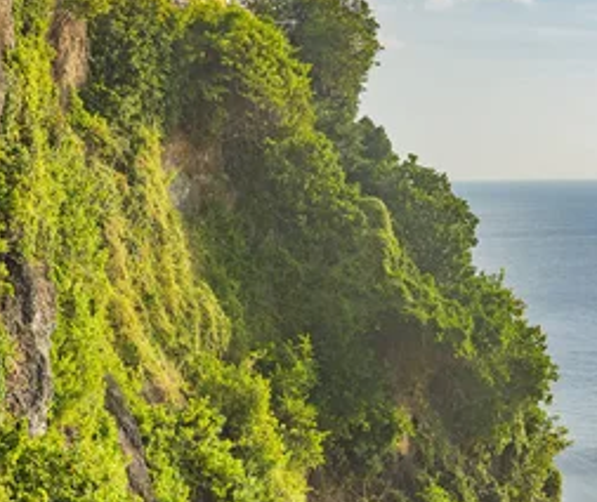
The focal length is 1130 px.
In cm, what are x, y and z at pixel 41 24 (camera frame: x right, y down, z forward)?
(-454, -398, 2049)

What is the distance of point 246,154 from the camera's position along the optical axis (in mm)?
29471

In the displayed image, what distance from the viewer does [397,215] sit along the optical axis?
33349 mm

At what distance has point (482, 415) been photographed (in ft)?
98.4

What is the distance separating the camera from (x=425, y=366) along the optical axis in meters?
29.7

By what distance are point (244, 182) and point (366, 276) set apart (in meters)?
4.00

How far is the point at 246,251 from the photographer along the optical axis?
28.8m

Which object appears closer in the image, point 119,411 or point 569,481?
point 119,411

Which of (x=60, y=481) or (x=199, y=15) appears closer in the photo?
(x=60, y=481)

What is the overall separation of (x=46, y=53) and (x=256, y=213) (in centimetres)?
910

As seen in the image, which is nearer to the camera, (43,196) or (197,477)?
(43,196)

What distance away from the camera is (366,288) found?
95.2ft

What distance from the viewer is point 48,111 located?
21.1 meters

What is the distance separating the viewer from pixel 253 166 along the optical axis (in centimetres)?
2960

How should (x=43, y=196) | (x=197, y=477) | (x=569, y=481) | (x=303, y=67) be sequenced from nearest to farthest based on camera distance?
(x=43, y=196) → (x=197, y=477) → (x=303, y=67) → (x=569, y=481)

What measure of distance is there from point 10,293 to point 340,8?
72.7 feet

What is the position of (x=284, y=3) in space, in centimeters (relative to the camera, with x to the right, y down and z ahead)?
(-42, -754, 3528)

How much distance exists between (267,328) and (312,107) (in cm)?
771

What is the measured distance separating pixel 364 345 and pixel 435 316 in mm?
2092

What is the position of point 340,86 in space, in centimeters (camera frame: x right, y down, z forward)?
(131, -502, 3504)

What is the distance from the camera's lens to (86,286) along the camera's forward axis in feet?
68.9

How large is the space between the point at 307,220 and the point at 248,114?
308 centimetres

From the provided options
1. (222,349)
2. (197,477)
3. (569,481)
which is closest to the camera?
(197,477)
